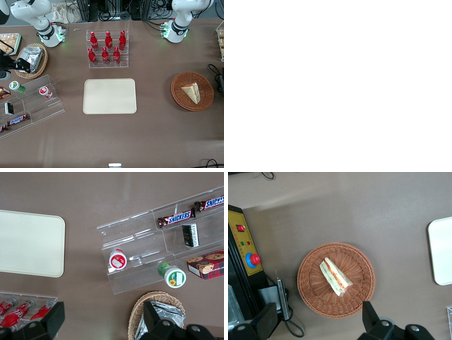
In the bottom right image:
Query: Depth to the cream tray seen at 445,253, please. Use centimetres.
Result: 58.8
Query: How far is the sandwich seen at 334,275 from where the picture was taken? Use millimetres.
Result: 506
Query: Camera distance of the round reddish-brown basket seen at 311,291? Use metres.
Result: 0.598
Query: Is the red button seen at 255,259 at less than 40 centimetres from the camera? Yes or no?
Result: No.
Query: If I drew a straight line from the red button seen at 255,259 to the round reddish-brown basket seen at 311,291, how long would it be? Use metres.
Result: 0.239
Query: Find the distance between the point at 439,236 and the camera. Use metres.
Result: 0.579
